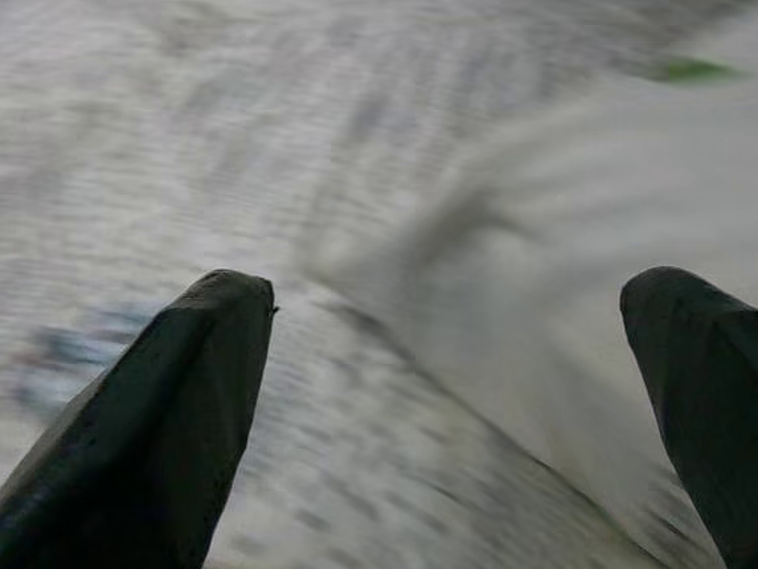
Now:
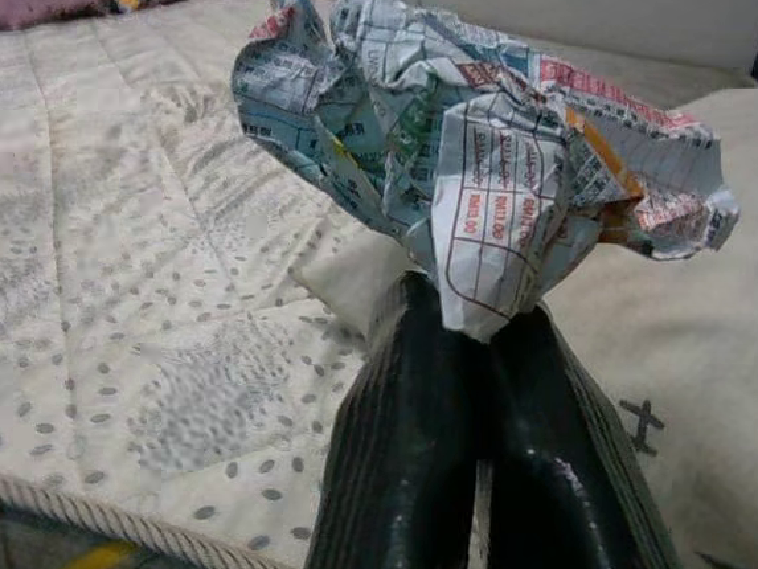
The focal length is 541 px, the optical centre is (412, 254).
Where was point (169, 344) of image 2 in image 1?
hidden
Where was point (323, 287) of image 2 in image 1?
[349, 282]
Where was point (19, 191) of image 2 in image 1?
[12, 173]
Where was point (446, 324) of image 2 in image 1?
moved
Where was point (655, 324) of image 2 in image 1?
hidden
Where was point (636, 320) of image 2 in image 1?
hidden
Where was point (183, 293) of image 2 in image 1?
hidden
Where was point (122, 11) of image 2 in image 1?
out of view
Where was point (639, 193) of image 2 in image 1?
out of view
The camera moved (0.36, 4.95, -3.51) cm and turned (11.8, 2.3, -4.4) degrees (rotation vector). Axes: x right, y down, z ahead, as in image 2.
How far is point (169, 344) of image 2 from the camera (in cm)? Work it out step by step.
Match in image 1: hidden, so can't triangulate
Estimated depth ≈ 30.4 cm
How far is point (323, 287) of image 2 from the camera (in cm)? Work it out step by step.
Match in image 1: (349, 282)
Lens distortion: small
Corrected for the turn = (349, 282) rotated by (-11.8, -2.3, 4.4) degrees = (318, 391)
Parallax in y = 391 - 287 = 104 px
Pixels from centre = 391 - 254 = 137 px
Depth = (focal length * move down - pixels from centre * move ahead) / parallax = (541 * 4.95 - 137 * (-3.51)) / 104 = (2677.95 - (-480.87)) / 104 = 3158.82 / 104 = 30.4 cm
